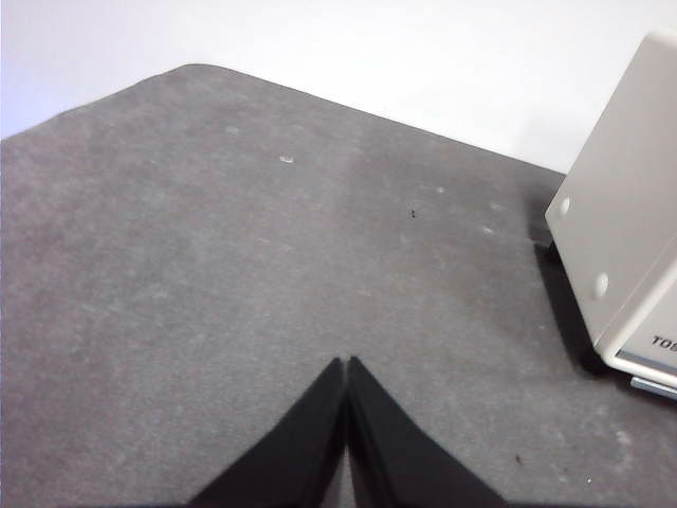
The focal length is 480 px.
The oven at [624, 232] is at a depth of 13 inches.
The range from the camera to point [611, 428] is 12 inches.
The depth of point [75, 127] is 17 inches.
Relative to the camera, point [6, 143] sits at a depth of 15 inches.
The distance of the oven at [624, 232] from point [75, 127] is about 18 inches.
